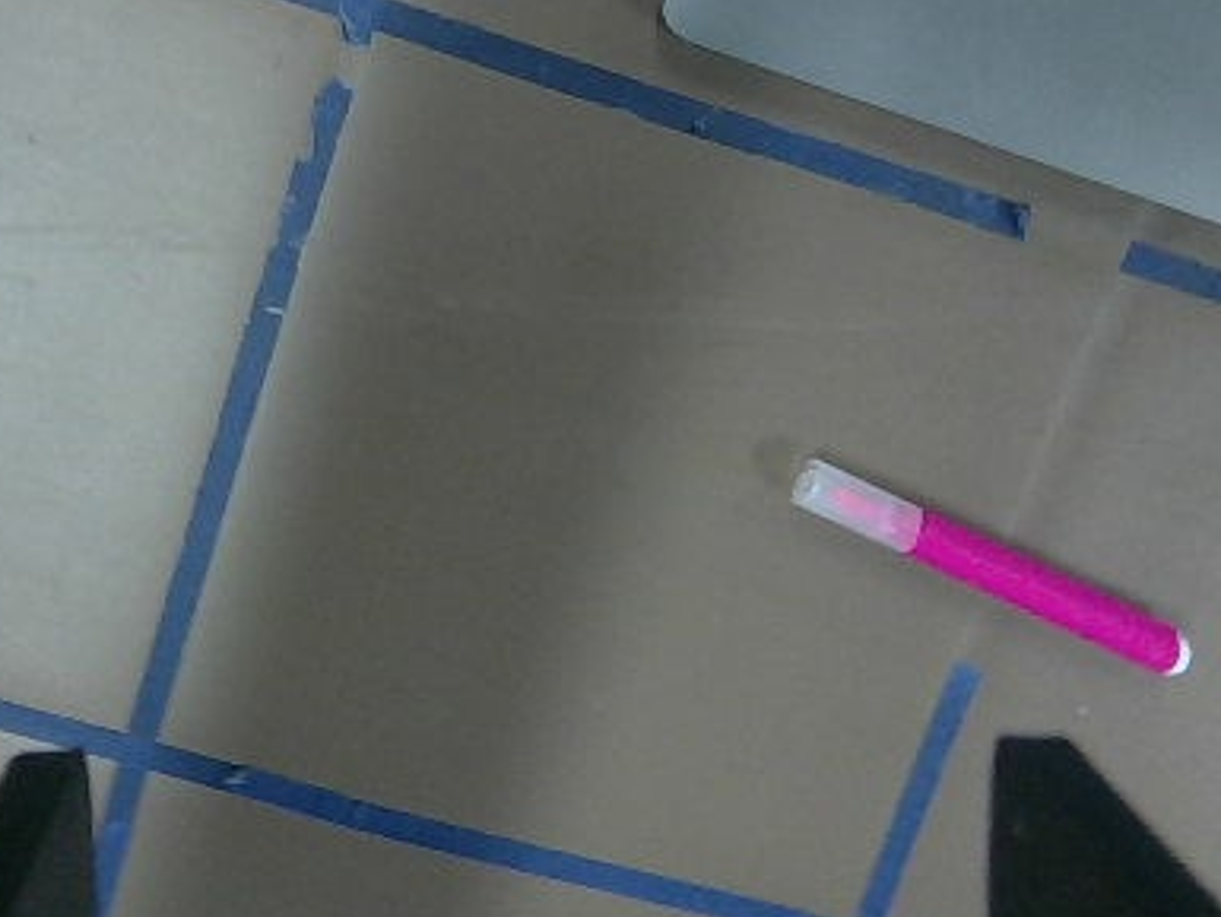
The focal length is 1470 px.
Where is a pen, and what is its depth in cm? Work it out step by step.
Pixel: (991, 563)
Edge pixels: (796, 475), (1190, 660)
Size in the image = sqrt((1190 - 796)^2 + (660 - 475)^2) = 435 px
Actual size ≈ 14.0 cm
Depth = focal length * actual size / size in the image = 1470 * 14.0 / 435 = 47.3 cm
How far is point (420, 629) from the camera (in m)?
0.455
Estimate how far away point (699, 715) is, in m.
0.463
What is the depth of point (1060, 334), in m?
0.442
